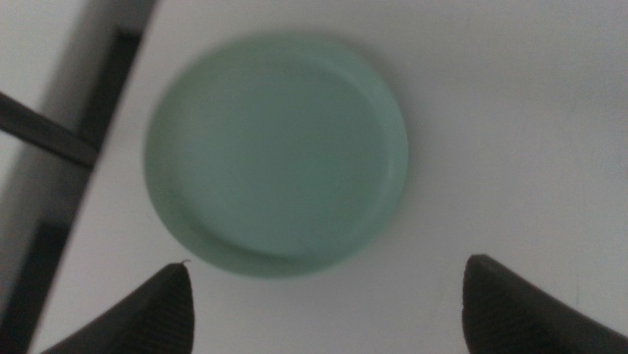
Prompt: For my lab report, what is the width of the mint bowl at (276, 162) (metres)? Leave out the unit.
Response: 0.193

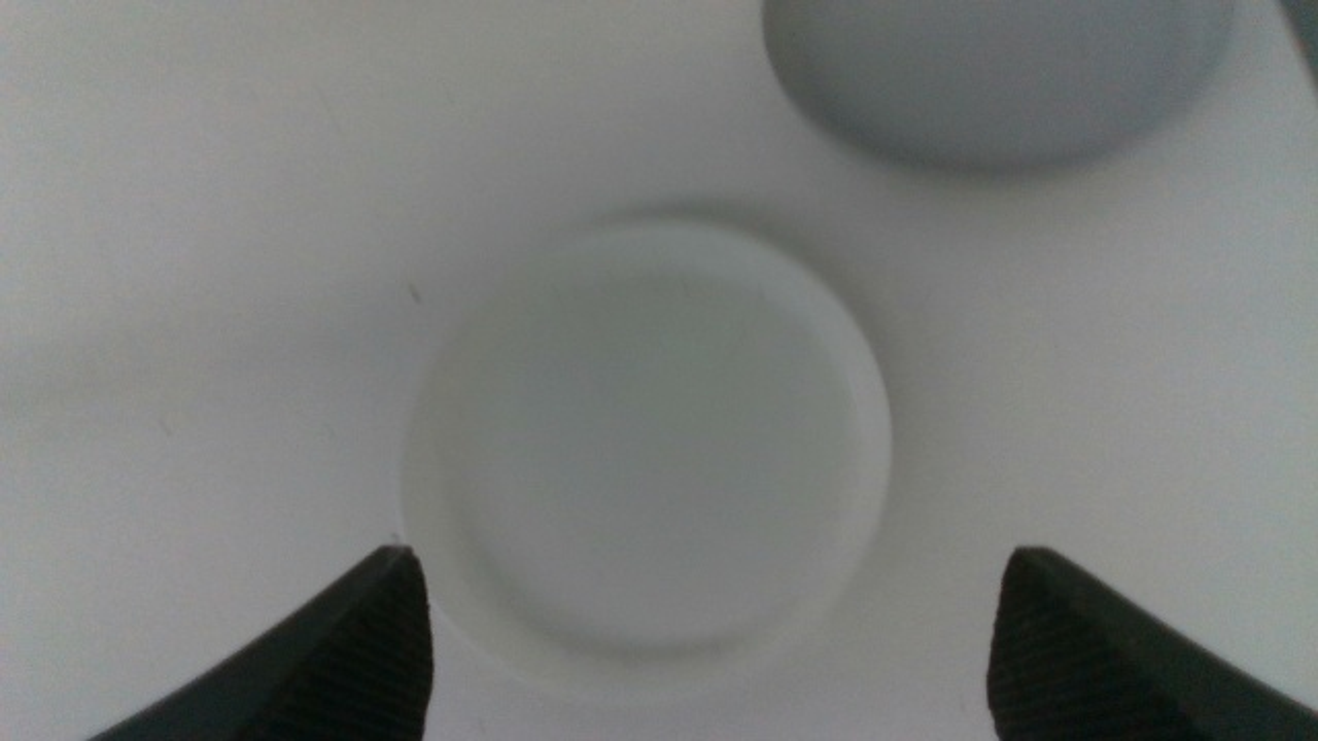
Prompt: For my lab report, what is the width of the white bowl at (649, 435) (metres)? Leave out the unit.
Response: 0.183

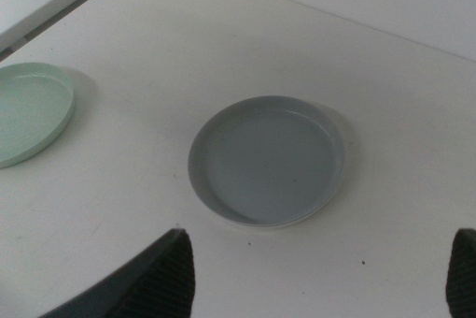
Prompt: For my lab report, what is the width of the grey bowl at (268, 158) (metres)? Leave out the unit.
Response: 0.185

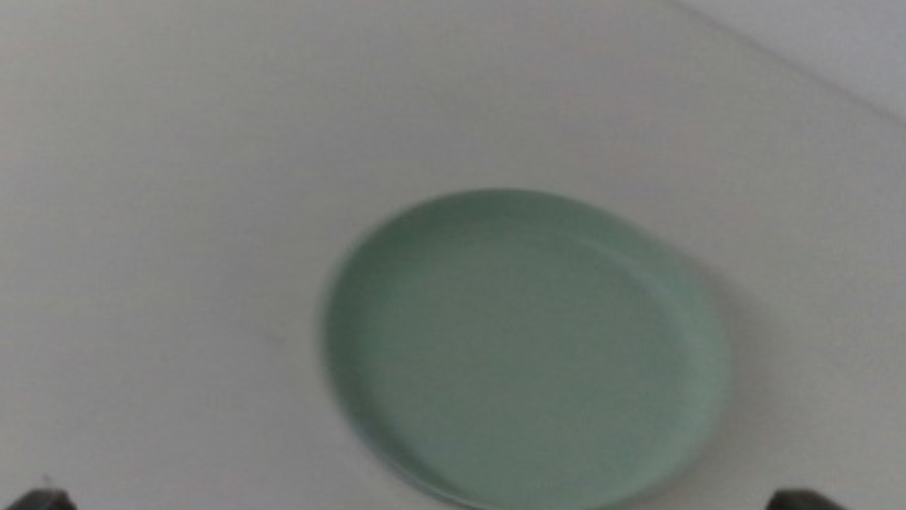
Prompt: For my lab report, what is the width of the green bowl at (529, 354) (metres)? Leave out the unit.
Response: 0.187

